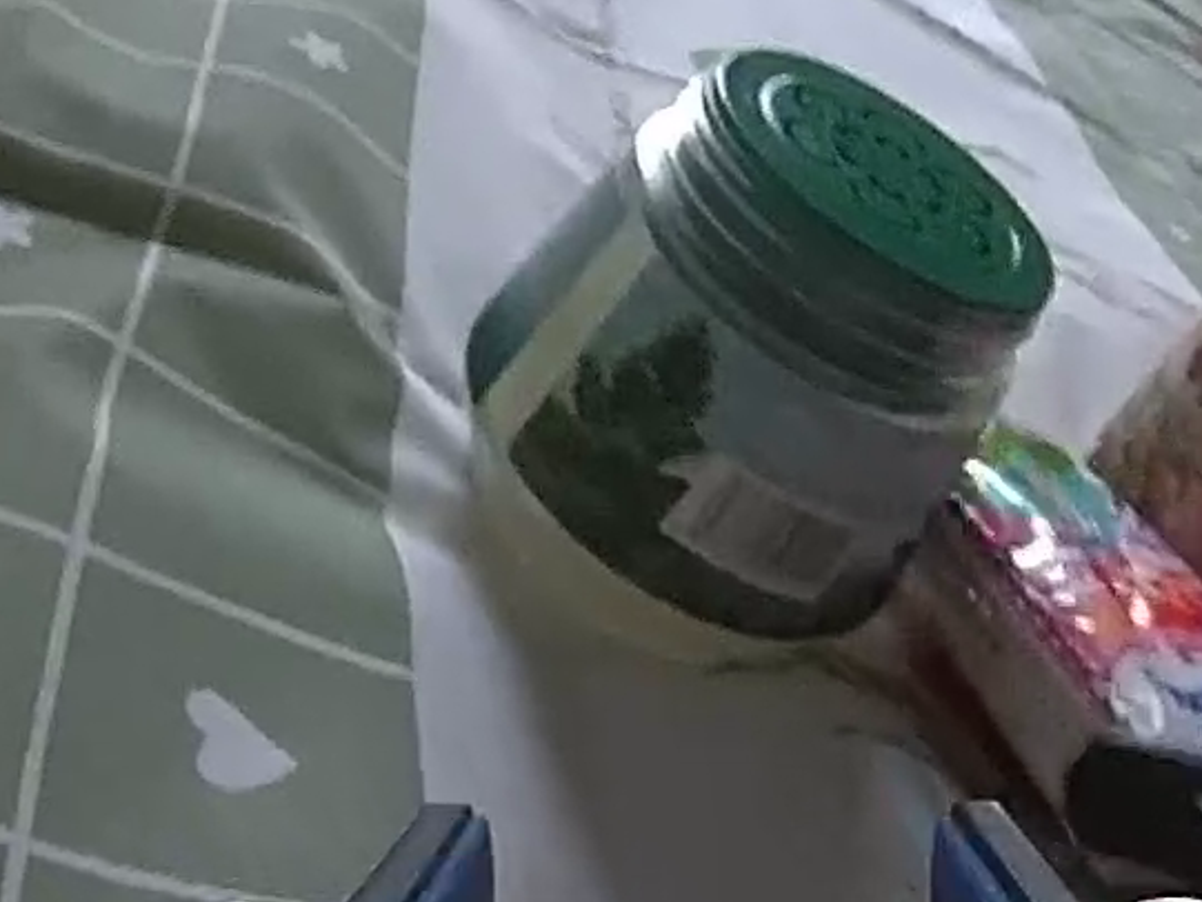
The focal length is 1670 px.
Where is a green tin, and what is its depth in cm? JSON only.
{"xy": [758, 349], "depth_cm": 24.2}
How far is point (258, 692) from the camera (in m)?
0.21
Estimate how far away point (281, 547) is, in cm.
22.9
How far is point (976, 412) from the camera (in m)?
0.25
